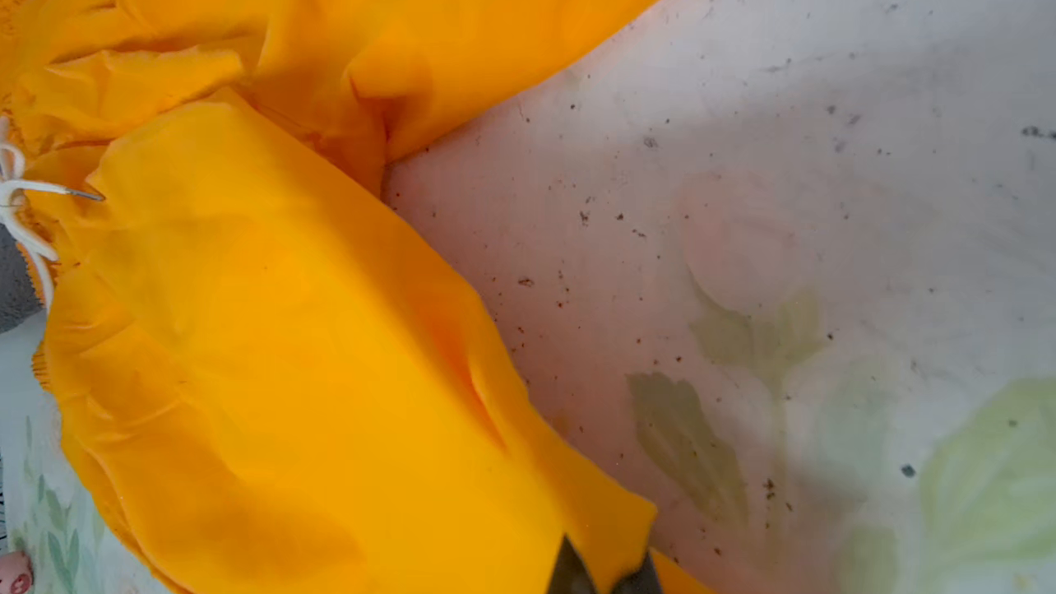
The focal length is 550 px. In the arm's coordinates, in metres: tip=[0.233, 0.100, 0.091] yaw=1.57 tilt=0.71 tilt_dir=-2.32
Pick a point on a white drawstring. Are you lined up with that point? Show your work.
White drawstring: pixel (0, 154)
Where the gripper would land, going straight down: (747, 394)
Error right in the picture ≈ -0.404 m
Error up in the picture ≈ 0.086 m
Picture right, in the arm's axes = (cos(yaw), sin(yaw)) = (cos(1.57), sin(1.57)) = (0.001, 1.000)
Picture up, in the arm's axes = (-sin(yaw), cos(yaw)) = (-1.000, 0.001)
Move = error right · picture right + error up · picture up = -0.404 · (0.001, 1.000) + 0.086 · (-1.000, 0.001) = (-0.086, -0.404) m
Goal = tip + move = (0.233, 0.100) + (-0.086, -0.404) = (0.147, -0.304) m
Distance to move = √((-0.086)² + (-0.404)²) = 0.413 m
Lined up (within 0.02 m)? 0.413 ≥ 0.02, so no
